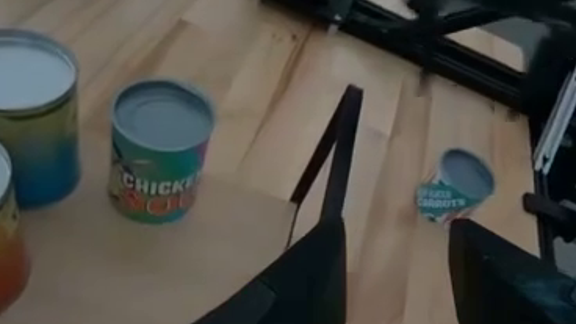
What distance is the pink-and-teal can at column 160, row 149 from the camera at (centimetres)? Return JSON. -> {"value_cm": 31.6}
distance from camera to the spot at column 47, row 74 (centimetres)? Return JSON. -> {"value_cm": 32.2}
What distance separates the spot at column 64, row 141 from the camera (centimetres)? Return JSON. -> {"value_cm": 33.2}
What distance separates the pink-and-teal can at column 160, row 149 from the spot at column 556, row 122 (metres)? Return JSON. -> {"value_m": 0.528}
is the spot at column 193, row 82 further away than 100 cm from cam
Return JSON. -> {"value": false}
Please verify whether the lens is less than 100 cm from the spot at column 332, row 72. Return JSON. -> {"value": true}
